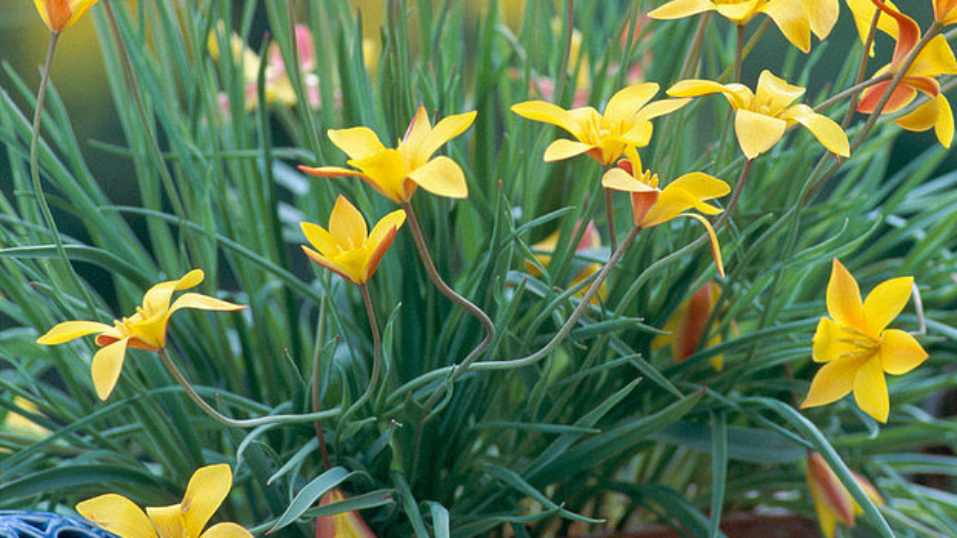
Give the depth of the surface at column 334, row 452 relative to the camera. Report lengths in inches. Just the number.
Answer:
41
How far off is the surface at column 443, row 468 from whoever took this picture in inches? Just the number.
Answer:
42
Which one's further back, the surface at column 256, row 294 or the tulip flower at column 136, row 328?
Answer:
surface at column 256, row 294
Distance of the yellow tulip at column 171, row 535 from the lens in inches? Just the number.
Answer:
38
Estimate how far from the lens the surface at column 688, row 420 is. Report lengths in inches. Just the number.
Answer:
44
